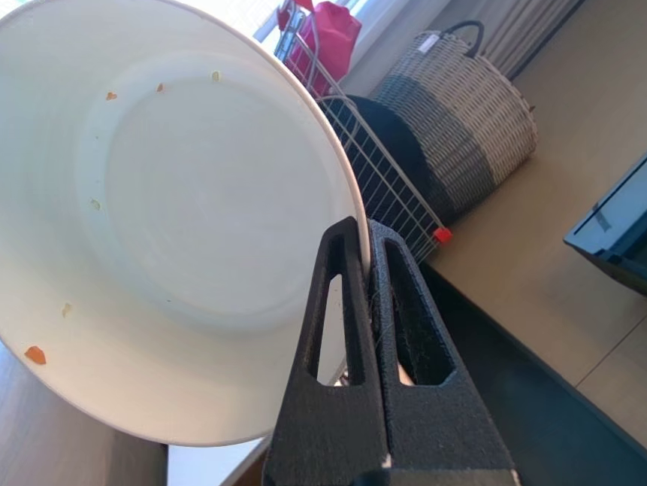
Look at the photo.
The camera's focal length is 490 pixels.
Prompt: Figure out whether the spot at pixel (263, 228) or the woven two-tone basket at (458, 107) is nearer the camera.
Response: Closer: the spot at pixel (263, 228)

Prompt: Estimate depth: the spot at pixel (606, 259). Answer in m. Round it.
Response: Approximately 0.73 meters.

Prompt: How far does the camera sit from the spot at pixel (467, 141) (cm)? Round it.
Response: The depth is 106 centimeters.

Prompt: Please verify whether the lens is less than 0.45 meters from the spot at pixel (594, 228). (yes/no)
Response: no

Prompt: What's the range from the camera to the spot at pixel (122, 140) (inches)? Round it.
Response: That's 6 inches.

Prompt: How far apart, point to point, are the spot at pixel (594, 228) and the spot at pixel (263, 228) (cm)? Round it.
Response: ~81 centimeters

